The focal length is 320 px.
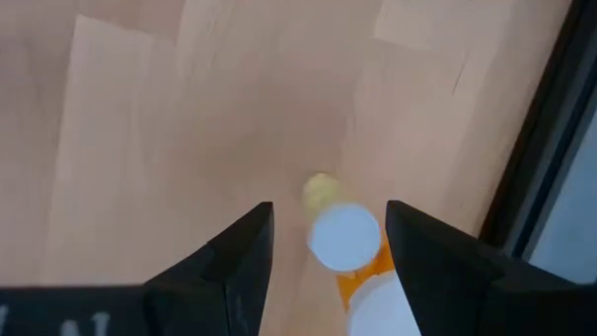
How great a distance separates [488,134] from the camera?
0.601ft

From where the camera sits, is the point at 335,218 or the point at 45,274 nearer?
the point at 335,218

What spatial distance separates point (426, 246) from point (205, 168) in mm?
127

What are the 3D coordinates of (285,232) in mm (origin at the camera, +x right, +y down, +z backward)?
(-7, 38, -186)

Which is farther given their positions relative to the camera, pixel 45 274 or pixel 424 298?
pixel 45 274

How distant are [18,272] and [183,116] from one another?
5.07 inches

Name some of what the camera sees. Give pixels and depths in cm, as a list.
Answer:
- yellow-green medicine bottle (343,235): 12.3 cm

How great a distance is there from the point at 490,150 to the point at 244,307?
0.17 meters

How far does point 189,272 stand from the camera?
63 millimetres

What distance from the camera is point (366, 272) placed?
0.14m

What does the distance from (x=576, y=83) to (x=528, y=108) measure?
0.02 metres

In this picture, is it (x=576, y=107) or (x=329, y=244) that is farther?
(x=576, y=107)

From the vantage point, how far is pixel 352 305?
12.8cm

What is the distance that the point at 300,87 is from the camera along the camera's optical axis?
169mm

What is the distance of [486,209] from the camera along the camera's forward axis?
19.3 cm

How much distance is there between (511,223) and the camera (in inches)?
7.07

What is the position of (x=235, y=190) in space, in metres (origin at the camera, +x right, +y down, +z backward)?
(-0.035, 0.012, -0.178)

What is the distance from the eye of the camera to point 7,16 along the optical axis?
14.9 cm
